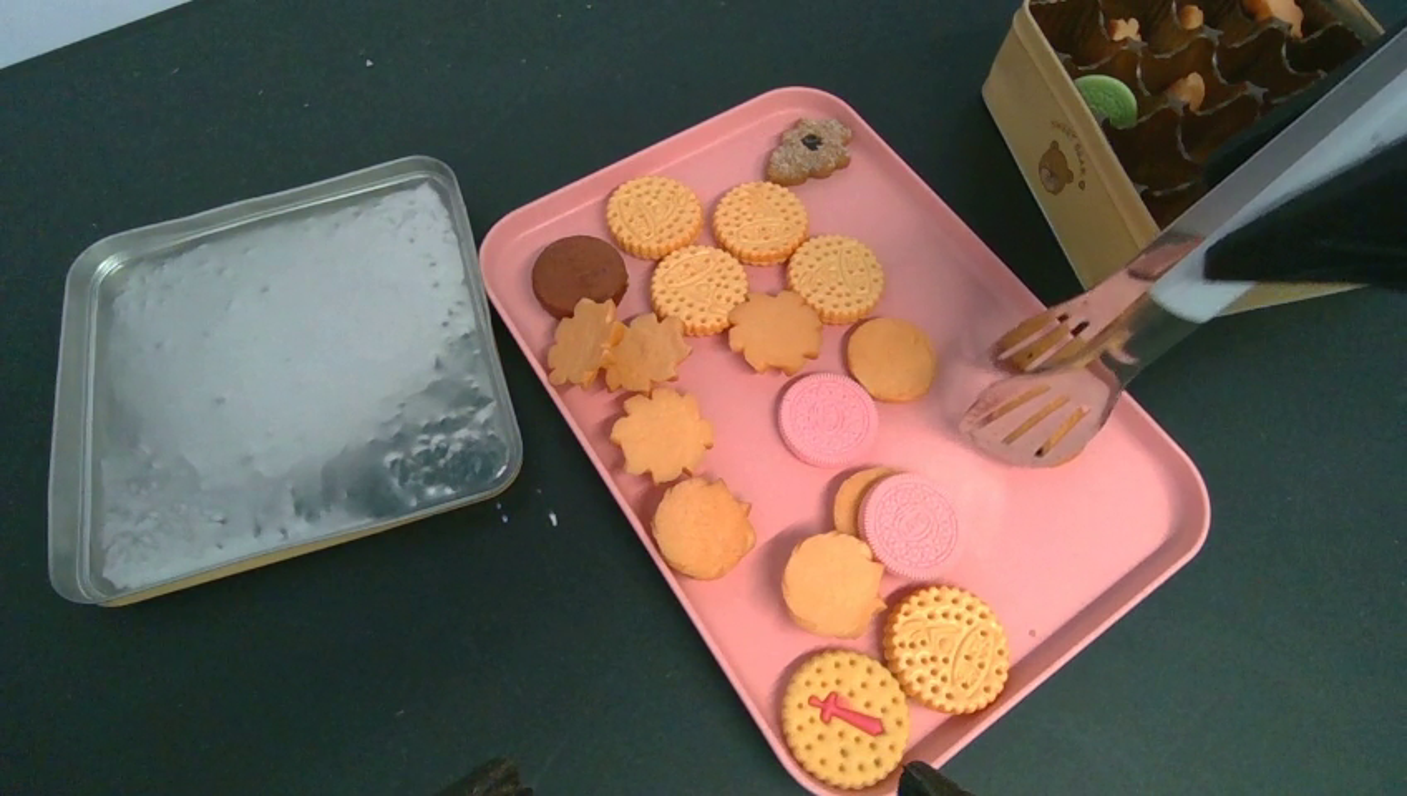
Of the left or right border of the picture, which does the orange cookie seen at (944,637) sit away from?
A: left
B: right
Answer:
A
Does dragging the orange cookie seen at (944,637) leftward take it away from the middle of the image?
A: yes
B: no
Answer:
B
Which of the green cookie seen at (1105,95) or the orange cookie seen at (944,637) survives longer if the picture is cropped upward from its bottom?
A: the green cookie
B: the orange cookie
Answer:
A
